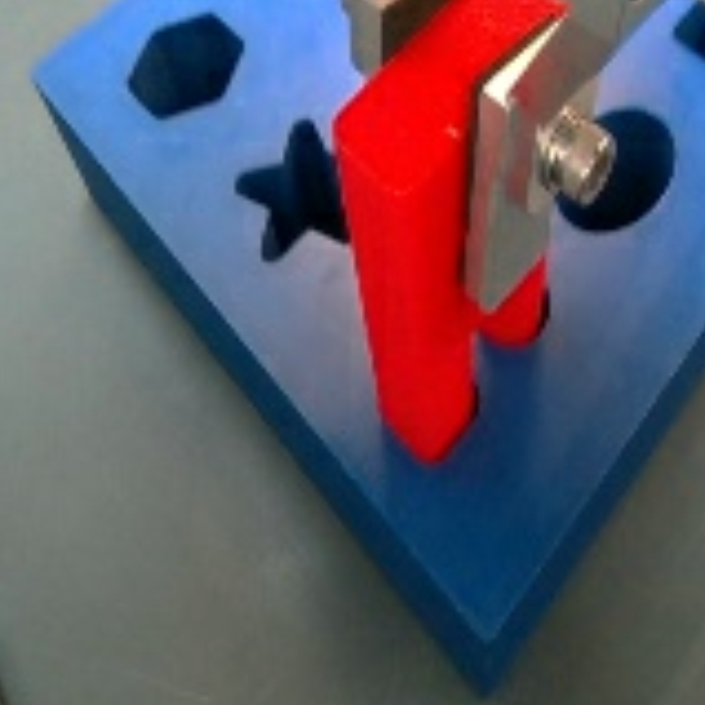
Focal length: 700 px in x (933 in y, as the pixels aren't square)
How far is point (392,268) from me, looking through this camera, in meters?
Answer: Roughly 0.132 m.
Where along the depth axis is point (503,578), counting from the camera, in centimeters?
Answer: Roughly 16.5 cm from the viewpoint.
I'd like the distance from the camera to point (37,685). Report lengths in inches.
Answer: Depth: 8.7 in.
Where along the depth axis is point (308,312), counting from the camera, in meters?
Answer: The depth is 0.203 m.
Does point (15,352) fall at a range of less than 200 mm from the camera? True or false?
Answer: false
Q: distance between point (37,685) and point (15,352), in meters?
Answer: roughly 0.100 m
